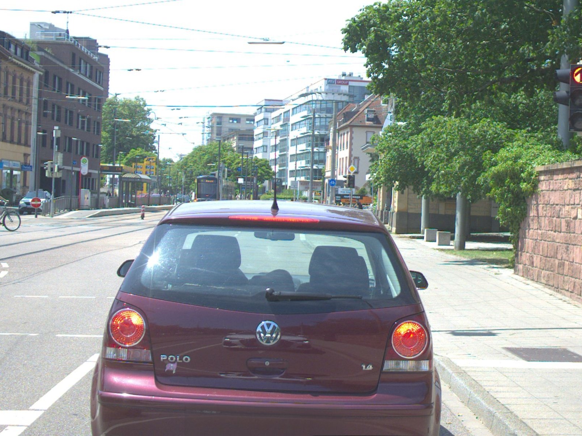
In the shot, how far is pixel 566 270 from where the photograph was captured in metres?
20.1

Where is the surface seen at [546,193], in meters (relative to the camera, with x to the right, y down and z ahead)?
(4.48, -0.43, 21.78)

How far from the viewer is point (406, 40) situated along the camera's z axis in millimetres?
28652

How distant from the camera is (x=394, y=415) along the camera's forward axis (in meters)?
5.47

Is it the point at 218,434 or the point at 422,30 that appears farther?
the point at 422,30

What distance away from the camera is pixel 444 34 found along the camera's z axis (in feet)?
87.2

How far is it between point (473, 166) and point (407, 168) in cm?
1313

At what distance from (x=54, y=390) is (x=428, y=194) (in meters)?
42.6

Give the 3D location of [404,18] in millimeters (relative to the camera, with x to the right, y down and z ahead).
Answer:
(2426, -4230, 26573)

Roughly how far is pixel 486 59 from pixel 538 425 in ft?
71.9

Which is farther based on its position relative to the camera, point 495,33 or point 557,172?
point 495,33

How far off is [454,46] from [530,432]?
65.8 ft

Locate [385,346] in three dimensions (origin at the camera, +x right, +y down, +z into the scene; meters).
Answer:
(0.42, 0.56, 5.45)

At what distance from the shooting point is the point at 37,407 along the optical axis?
8.66 metres

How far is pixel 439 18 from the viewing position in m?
25.5

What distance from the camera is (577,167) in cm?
1944

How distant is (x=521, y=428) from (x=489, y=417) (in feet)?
2.74

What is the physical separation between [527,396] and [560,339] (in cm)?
459

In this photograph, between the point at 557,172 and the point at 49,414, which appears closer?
the point at 49,414

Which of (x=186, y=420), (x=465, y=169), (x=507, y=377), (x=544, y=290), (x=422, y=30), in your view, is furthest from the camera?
(x=465, y=169)

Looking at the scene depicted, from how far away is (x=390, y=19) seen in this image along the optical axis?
28.5m

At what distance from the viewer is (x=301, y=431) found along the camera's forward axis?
17.5 ft

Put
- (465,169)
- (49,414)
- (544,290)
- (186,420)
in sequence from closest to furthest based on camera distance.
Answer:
(186,420) < (49,414) < (544,290) < (465,169)
